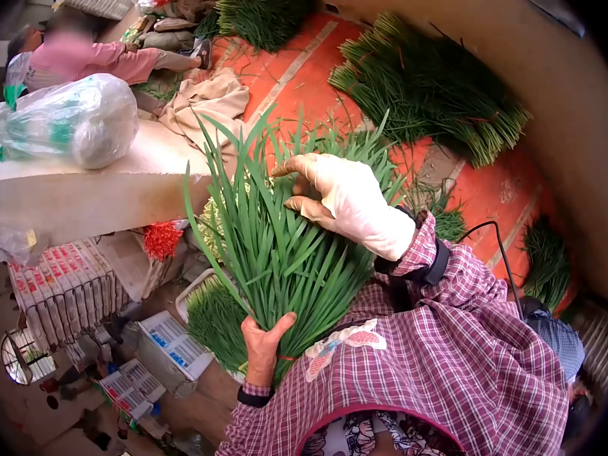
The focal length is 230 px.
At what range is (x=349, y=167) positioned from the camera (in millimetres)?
246

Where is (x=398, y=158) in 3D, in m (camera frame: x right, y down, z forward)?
(0.483, -0.352, 1.081)

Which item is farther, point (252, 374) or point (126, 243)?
point (126, 243)

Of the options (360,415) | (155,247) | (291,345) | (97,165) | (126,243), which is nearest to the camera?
(360,415)

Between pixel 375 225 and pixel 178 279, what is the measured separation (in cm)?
175.5

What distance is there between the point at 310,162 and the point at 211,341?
120.3cm

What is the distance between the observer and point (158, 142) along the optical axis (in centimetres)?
93.2

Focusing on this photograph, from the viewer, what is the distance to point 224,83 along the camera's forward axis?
1.156 metres

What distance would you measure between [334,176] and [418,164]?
3.473 feet

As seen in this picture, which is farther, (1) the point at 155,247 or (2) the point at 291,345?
(1) the point at 155,247

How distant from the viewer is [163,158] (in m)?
0.851

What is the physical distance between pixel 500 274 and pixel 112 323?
2.964m

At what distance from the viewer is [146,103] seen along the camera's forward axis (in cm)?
132.4

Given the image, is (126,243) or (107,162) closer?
(107,162)

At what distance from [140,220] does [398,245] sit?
95.8 cm

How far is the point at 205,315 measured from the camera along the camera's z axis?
1076 mm

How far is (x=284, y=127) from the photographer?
1.203 metres

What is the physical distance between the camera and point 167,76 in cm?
132.9

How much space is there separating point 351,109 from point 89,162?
1.193 m

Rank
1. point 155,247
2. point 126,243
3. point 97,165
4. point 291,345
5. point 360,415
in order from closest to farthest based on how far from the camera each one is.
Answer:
point 360,415 < point 291,345 < point 97,165 < point 155,247 < point 126,243

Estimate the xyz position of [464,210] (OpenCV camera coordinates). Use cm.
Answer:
(88.7, -10.0, 105.6)

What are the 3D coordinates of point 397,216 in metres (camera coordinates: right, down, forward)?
(0.105, -0.013, 0.247)

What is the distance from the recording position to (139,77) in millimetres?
980
